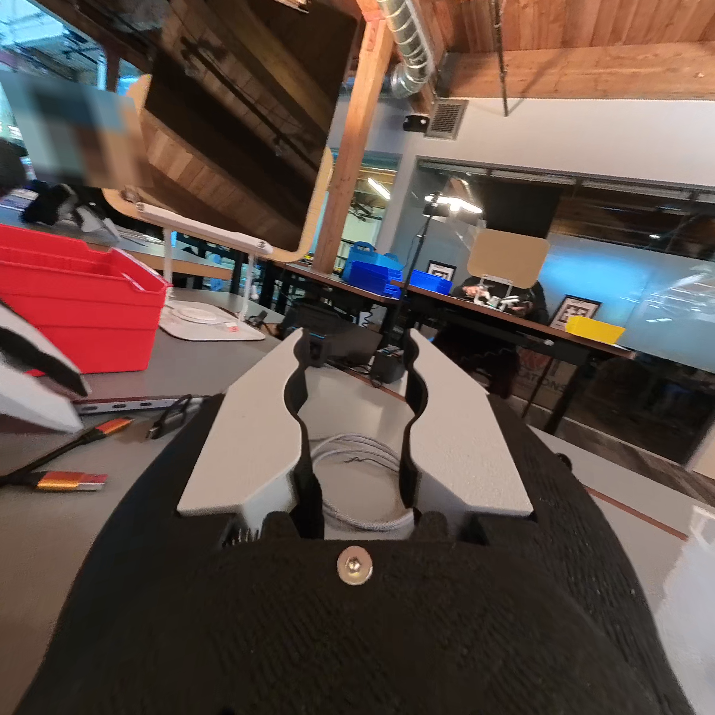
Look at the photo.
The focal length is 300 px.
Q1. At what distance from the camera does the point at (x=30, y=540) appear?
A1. Measured from the camera, the point at (x=30, y=540) is 0.5 feet away.

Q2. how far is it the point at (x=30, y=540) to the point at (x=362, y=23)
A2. The point at (x=30, y=540) and the point at (x=362, y=23) sit about 13.7 feet from each other.

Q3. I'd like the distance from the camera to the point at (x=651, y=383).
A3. The point at (x=651, y=383) has a depth from the camera of 9.8 feet.

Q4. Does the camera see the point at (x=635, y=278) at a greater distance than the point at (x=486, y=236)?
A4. Yes

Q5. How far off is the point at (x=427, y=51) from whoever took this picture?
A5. The point at (x=427, y=51) sits 8.1 feet from the camera.

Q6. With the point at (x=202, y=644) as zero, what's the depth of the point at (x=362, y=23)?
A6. How much farther the point at (x=362, y=23) is than the point at (x=202, y=644) from the camera: 9.1 feet.

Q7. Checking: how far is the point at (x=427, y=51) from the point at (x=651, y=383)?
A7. Measured point to point, the point at (x=427, y=51) and the point at (x=651, y=383) are 12.1 feet apart.

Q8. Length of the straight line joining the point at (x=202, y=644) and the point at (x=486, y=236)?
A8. In the real scene, the point at (x=202, y=644) and the point at (x=486, y=236) are separated by 5.8 feet, point to point.

